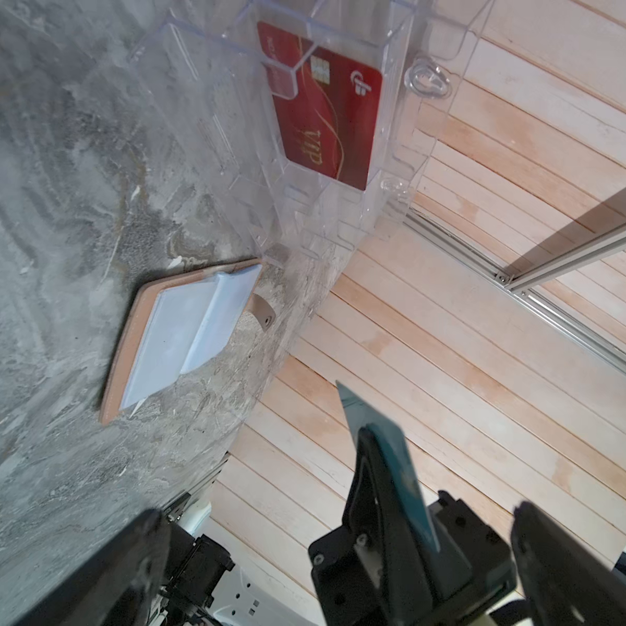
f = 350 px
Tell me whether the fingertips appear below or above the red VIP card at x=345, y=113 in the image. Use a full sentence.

In the image, the fingertips are below the red VIP card at x=345, y=113.

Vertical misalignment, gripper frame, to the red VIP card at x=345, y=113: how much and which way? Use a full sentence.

The gripper's vertical error to the red VIP card at x=345, y=113, expressed in its own frame, is 9.5 centimeters up.

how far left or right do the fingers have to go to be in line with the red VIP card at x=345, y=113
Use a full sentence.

Compared with the fingertips, the red VIP card at x=345, y=113 sits off to the side by 0.4 centimeters right.

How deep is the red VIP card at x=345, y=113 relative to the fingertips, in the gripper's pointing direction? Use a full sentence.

Only counting the approach direction, the red VIP card at x=345, y=113 is forward of the fingertip plane by 13.8 centimeters.

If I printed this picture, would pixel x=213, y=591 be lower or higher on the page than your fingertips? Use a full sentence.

In the picture, pixel x=213, y=591 appears lower than the fingertips.

